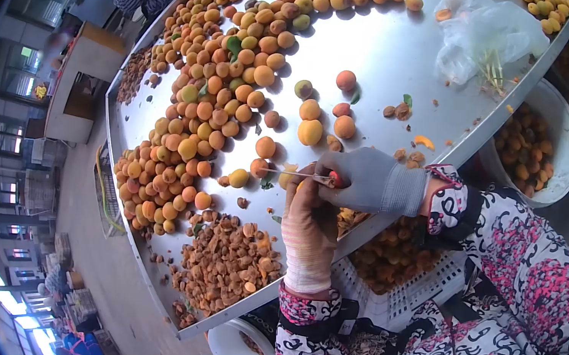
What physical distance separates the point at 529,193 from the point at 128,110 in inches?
52.88

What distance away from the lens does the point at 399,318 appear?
45.8cm

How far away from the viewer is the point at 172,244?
1.874 ft

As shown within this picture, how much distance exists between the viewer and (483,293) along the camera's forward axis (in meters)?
0.254

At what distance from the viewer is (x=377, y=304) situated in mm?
619

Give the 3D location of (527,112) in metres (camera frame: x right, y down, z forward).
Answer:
(0.634, -0.177, 0.342)

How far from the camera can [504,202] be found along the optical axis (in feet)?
0.585

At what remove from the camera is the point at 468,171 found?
42.0cm

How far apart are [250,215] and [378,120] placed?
303 mm

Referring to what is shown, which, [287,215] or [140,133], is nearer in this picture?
[287,215]

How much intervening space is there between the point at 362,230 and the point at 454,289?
0.319m

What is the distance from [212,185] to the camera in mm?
522

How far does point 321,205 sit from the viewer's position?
0.295m

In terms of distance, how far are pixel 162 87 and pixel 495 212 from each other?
0.883 meters

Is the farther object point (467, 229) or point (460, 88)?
point (460, 88)

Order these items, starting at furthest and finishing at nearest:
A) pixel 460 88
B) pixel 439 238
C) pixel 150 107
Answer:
pixel 150 107 → pixel 460 88 → pixel 439 238

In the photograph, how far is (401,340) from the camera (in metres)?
0.339

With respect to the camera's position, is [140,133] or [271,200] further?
[140,133]

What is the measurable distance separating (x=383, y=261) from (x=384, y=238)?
76mm

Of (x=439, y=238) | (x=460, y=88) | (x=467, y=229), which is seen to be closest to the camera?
(x=467, y=229)

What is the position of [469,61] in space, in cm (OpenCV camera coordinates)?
(33.7, -22.0, 29.2)

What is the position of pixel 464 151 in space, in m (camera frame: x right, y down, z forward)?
(0.257, -0.038, 0.262)

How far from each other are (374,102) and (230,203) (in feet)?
1.164
